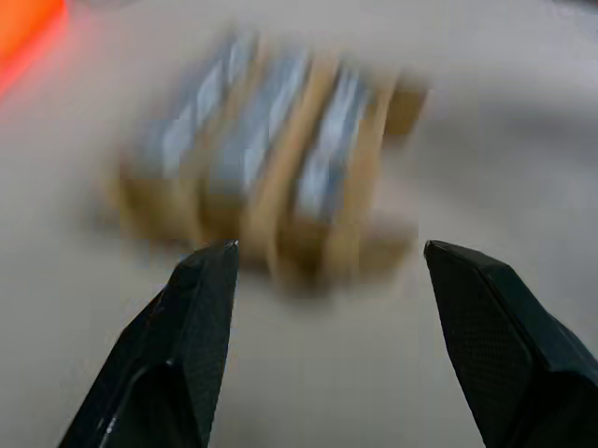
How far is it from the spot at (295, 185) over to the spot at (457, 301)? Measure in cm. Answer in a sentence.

The vector from the spot at (295, 185) to the spot at (457, 301) has a length of 14.4 cm.

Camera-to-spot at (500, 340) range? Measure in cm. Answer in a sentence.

The spot at (500, 340) is at a depth of 6.6 cm.

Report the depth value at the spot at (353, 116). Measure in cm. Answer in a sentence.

As far as I can tell, the spot at (353, 116) is 27.0 cm from the camera.

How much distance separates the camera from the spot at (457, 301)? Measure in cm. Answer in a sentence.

The z-distance from the camera to the spot at (457, 301) is 8.4 cm.

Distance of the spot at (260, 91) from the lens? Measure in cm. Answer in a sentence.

The depth at the spot at (260, 91) is 27.5 cm.

